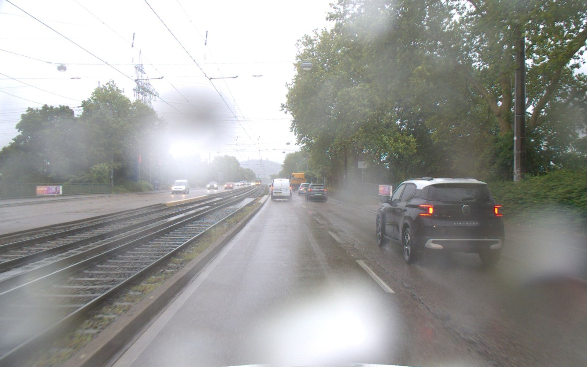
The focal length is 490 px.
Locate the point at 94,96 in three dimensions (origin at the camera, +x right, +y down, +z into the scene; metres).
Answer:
(-30.68, -12.02, 74.44)

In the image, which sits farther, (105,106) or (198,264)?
(105,106)

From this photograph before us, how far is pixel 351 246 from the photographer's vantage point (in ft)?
39.1

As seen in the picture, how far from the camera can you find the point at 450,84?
27.2 m

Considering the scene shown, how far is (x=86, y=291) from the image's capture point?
8.09m

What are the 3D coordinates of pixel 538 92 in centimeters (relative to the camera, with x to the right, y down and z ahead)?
(1245, -435, 2560)

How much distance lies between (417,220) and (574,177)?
9.95 metres

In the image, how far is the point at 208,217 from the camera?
23217mm

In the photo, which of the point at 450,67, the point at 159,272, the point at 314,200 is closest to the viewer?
the point at 159,272

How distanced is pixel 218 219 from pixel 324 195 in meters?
18.1

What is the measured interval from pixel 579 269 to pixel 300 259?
4.94 m

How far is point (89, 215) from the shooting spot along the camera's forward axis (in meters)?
23.2

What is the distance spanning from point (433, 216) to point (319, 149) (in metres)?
64.9

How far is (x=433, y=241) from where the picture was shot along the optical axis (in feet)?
27.8

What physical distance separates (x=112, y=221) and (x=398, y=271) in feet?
48.5

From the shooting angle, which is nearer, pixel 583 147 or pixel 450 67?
pixel 583 147

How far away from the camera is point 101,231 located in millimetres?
17444

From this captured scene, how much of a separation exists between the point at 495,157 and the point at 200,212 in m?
15.3

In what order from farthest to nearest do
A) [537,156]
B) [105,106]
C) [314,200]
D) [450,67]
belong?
[105,106] > [314,200] > [450,67] > [537,156]

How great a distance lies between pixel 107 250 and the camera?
1260 cm

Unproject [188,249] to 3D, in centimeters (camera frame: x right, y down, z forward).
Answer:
(-280, 167, 1262)

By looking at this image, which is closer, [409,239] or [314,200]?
[409,239]

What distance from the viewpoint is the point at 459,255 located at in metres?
8.38
